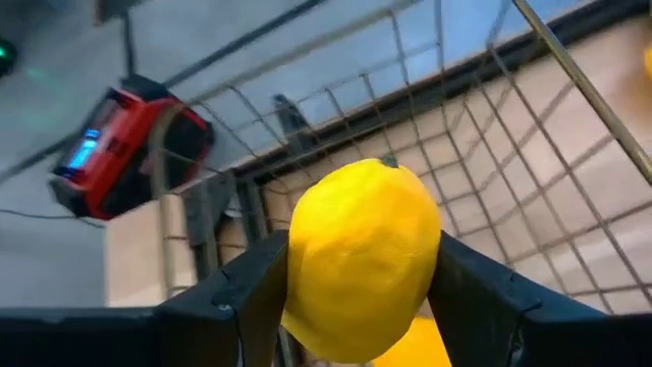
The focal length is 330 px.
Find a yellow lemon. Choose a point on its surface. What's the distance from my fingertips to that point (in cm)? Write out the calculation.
Where the fingertips would meet: pixel (359, 244), depth: about 11.0 cm
Yellow lemon: pixel (365, 225), depth: about 8.4 cm
Forward = object depth - fingertip depth = 8.4 - 11.0 = -2.6 cm
Right of the fingertips: about -0.1 cm
Down from the fingertips: about -0.9 cm
Straight-line distance = sqrt(forward^2 + right^2 + down^2) = sqrt((-2.6)^2 + (-0.1)^2 + (-0.9)^2) = 2.8 cm
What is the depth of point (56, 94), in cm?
209.2
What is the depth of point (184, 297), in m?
0.062
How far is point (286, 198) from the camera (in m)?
0.305
